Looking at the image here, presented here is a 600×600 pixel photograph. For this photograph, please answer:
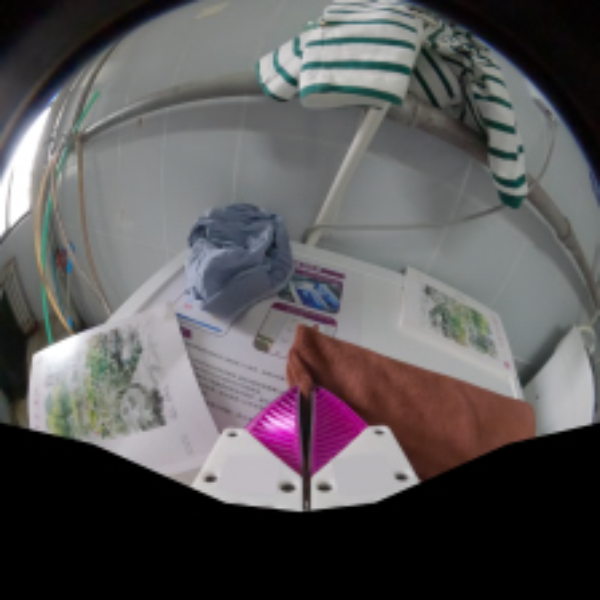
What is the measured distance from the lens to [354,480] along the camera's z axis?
2.44 inches

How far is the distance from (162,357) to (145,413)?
0.189 feet

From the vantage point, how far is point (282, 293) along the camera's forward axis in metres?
0.299

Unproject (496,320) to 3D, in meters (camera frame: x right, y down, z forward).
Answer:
(0.385, 0.041, 0.333)

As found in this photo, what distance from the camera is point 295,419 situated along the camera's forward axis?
109 mm

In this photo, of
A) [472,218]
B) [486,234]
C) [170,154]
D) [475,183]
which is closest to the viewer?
[472,218]

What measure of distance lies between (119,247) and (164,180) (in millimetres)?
345

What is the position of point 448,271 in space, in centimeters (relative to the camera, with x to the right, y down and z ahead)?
(29.0, -5.4, 39.0)

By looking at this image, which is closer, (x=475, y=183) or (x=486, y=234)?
(x=475, y=183)

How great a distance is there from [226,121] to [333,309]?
15.17 inches

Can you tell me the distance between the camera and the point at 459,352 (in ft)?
0.859

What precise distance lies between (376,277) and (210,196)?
0.359m

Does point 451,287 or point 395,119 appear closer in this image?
point 395,119

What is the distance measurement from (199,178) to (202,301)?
31.5cm

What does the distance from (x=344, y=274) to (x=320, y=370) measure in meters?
0.196

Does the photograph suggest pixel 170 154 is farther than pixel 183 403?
Yes

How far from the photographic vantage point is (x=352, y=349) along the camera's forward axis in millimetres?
227

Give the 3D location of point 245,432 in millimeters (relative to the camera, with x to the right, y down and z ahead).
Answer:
(-26, 63, 96)

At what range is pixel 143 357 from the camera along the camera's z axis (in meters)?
0.174

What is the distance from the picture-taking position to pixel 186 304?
25.0 centimetres

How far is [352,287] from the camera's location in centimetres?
33.6

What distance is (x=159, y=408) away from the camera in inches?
5.75

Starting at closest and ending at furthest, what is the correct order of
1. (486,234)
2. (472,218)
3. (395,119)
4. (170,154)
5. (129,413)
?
(129,413)
(395,119)
(472,218)
(486,234)
(170,154)
